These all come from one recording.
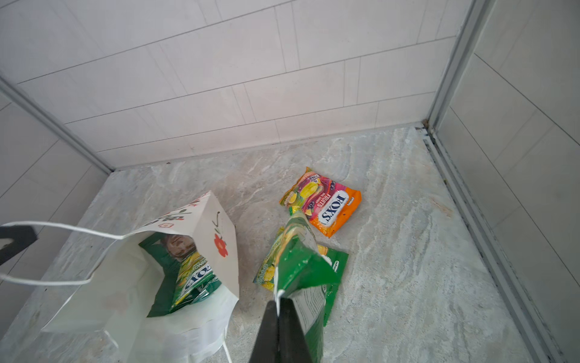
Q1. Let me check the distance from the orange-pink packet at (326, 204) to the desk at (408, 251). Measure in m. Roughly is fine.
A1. The distance is about 0.19 m.

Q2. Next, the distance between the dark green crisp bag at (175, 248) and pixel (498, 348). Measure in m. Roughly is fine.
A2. About 0.62 m, straight-line.

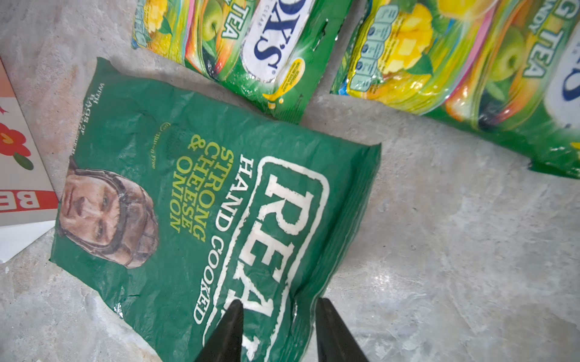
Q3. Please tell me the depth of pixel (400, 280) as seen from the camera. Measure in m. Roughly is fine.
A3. It's 0.15 m away.

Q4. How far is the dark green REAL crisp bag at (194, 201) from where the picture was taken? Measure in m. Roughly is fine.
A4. The camera is 0.15 m from the dark green REAL crisp bag at (194, 201).

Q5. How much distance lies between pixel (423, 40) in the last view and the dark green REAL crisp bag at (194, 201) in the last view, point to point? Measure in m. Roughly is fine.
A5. That's roughly 0.17 m.

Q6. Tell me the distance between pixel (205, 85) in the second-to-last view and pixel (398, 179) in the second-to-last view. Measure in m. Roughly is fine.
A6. roughly 0.57 m

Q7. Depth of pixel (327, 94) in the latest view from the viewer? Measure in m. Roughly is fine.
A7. It's roughly 0.15 m from the lens.

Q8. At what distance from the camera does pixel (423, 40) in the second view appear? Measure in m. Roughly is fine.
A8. Looks like 0.12 m.

